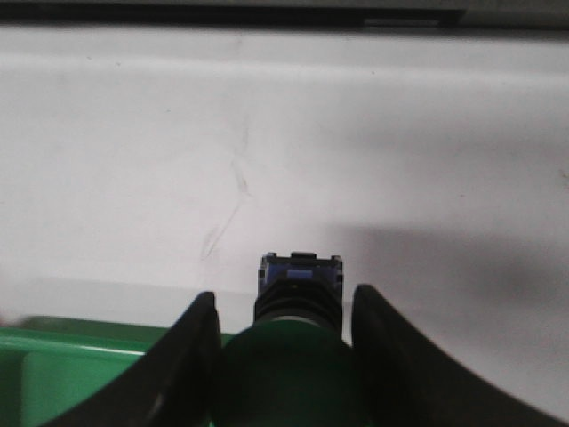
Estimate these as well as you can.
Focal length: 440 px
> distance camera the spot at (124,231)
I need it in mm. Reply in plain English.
From the viewpoint of this photo, the spot at (124,231) is 262 mm away.
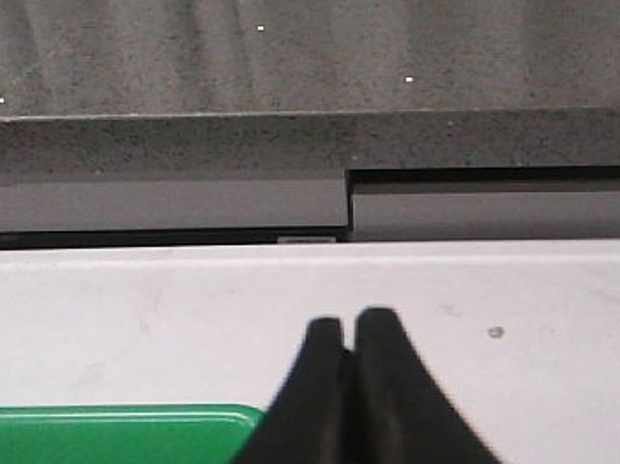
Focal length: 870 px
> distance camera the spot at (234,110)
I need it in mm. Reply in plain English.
From the viewpoint of this photo, the spot at (234,110) is 530 mm away.
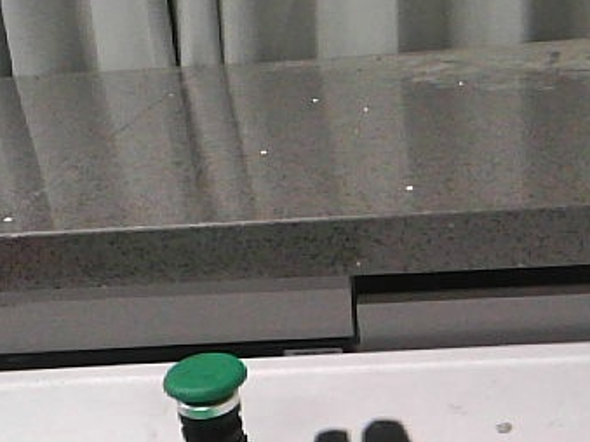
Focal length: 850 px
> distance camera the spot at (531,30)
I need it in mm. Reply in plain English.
From the viewpoint of this photo, the spot at (531,30) is 1110 mm away.
